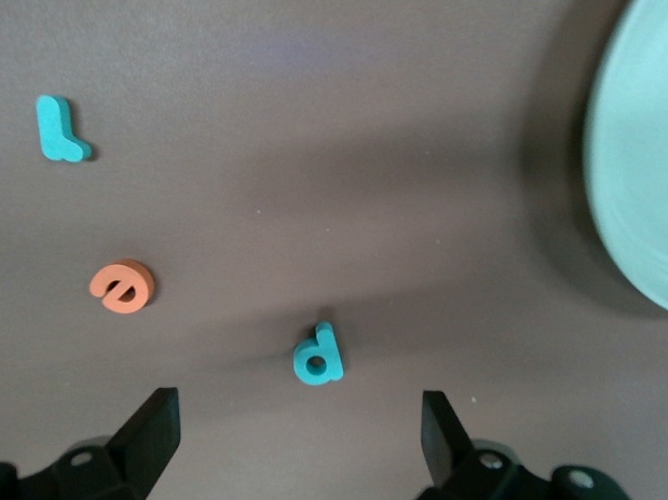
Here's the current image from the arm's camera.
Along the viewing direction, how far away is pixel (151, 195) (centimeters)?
about 18.9 centimeters

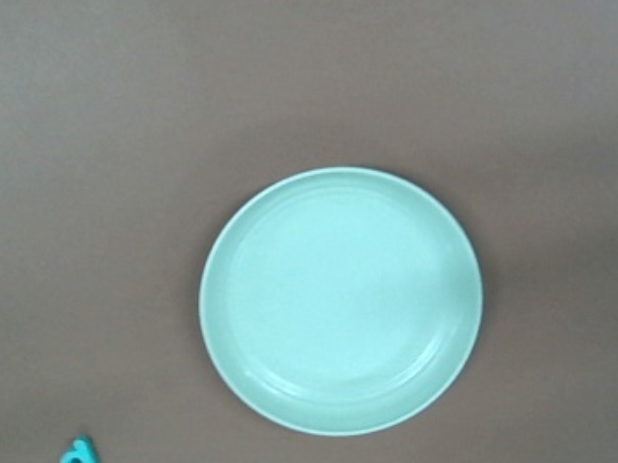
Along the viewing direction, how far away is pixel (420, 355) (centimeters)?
about 49.8 centimeters

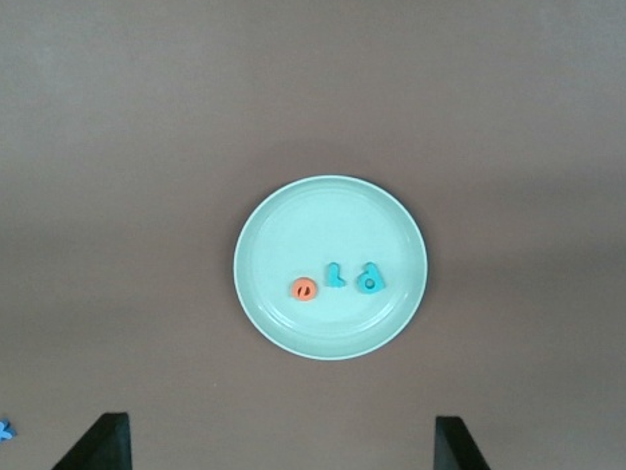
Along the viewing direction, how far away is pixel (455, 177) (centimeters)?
about 52.8 centimeters

